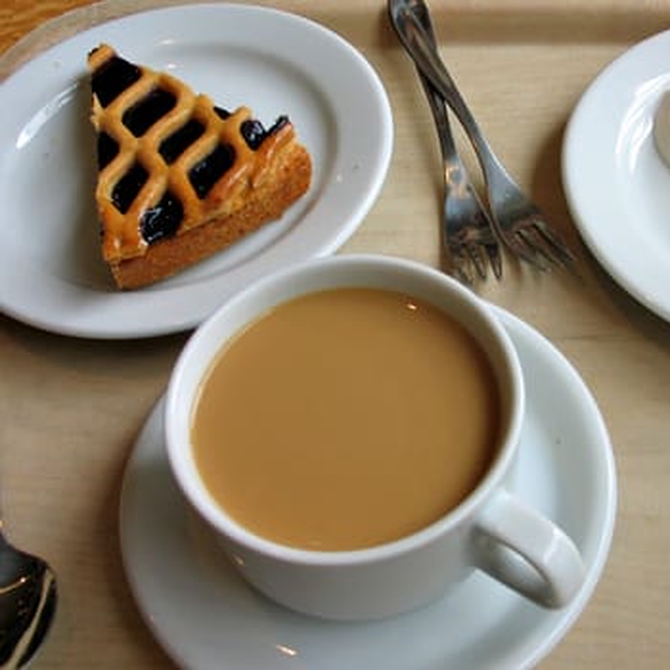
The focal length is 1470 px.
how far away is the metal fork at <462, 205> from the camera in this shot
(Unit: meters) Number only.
0.515
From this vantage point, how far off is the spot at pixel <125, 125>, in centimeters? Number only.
53.2
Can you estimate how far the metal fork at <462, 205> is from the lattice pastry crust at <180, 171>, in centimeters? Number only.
9.9
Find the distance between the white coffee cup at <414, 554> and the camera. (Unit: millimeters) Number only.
363
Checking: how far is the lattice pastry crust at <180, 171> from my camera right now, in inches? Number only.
20.3
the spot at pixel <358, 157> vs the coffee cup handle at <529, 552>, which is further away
spot at pixel <358, 157>
